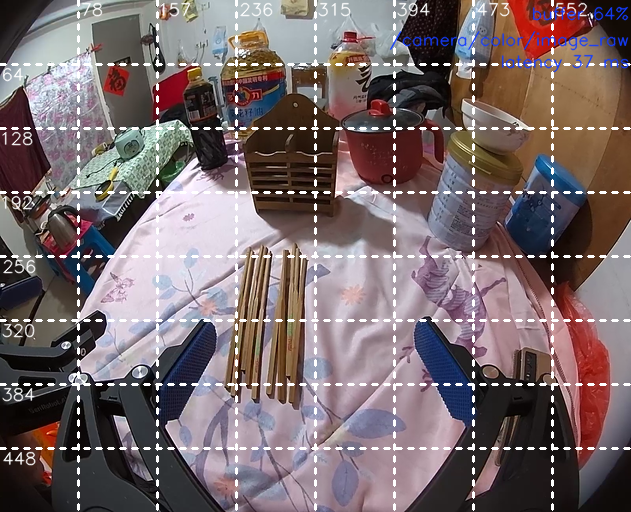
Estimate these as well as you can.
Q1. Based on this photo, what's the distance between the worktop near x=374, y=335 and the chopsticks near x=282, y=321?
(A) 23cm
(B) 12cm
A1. (B)

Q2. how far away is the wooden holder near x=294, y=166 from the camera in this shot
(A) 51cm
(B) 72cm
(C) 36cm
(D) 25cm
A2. (C)

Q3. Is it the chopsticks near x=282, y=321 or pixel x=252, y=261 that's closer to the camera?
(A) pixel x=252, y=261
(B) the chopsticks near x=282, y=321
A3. (B)

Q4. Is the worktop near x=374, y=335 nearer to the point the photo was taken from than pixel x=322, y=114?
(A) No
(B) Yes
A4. (B)

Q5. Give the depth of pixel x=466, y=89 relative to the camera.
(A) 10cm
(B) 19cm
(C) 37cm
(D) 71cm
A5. (D)

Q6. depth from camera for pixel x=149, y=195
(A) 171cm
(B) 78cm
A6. (A)

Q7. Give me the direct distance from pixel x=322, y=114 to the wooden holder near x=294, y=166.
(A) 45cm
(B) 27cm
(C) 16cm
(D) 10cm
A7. (D)

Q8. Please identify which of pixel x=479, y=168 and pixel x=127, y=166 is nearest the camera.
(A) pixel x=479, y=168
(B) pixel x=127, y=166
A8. (A)

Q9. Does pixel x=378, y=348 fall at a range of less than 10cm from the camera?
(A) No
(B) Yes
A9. (A)

